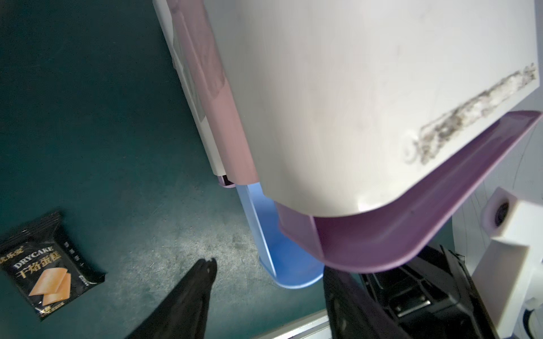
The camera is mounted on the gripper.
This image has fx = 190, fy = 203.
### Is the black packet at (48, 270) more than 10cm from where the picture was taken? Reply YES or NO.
YES.

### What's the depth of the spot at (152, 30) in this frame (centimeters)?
22.4

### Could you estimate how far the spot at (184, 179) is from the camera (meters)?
0.237

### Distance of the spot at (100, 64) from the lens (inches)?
8.1

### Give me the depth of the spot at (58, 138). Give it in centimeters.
19.0

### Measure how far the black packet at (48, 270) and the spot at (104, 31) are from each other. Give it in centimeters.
23.3

